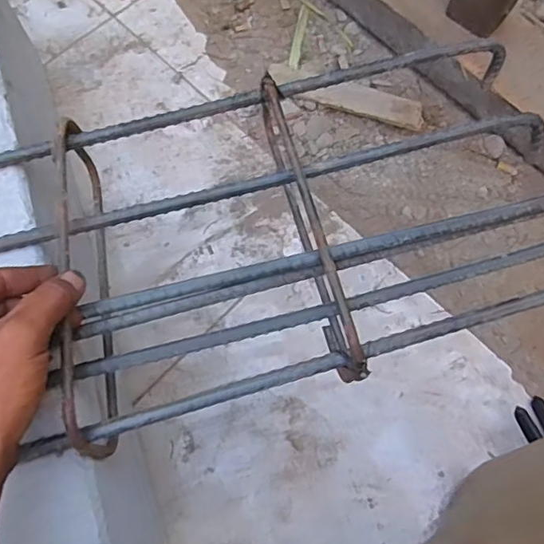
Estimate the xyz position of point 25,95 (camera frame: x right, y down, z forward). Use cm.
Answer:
(-24.0, -17.2, 51.4)

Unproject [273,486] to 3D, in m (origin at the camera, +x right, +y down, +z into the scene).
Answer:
(0.001, 0.208, 0.551)

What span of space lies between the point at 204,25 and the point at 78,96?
0.194 metres

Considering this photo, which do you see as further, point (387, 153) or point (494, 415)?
point (494, 415)

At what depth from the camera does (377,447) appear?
0.565 meters

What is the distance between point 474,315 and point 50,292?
28.2 centimetres

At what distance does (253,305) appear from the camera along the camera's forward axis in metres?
0.606

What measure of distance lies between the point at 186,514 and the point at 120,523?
0.508ft

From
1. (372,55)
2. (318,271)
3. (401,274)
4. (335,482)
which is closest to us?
(318,271)

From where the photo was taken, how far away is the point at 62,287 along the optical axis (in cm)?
34.1

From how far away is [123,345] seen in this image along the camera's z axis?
57.8 cm

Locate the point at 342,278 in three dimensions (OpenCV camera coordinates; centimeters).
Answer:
(7.9, 0.7, 60.9)

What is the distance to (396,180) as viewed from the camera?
2.156 feet

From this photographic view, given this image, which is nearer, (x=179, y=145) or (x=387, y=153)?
(x=387, y=153)

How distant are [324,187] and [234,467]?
1.063ft

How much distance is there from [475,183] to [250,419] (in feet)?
1.271

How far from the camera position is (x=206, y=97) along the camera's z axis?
0.675 metres

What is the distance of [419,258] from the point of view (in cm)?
62.5

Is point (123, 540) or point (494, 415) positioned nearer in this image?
point (123, 540)

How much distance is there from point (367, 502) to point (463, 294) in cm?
24.3

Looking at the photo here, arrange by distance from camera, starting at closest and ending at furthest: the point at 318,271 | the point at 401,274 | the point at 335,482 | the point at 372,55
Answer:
the point at 318,271 < the point at 335,482 < the point at 401,274 < the point at 372,55

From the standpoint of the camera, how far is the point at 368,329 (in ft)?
1.961

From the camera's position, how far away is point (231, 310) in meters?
0.603
